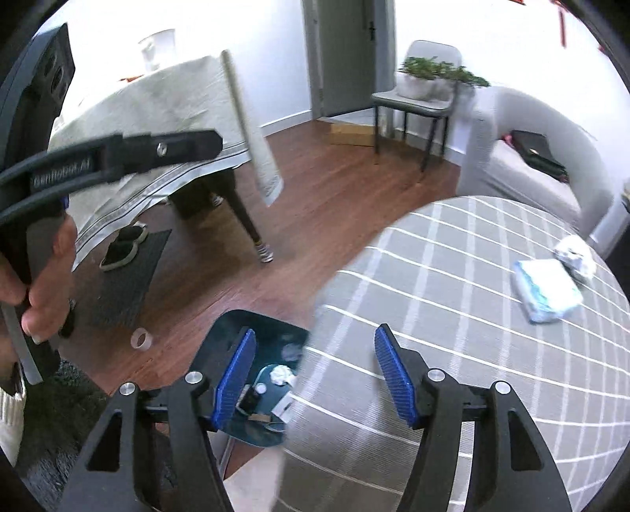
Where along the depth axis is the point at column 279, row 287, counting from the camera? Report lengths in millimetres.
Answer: 822 millimetres
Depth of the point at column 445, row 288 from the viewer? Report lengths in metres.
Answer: 0.167 metres
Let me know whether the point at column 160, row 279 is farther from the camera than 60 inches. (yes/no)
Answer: no
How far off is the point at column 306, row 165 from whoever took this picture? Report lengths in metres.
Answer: 1.381 metres
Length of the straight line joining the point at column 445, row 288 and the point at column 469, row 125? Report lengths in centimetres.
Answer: 156.6 centimetres
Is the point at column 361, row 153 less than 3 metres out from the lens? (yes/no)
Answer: yes
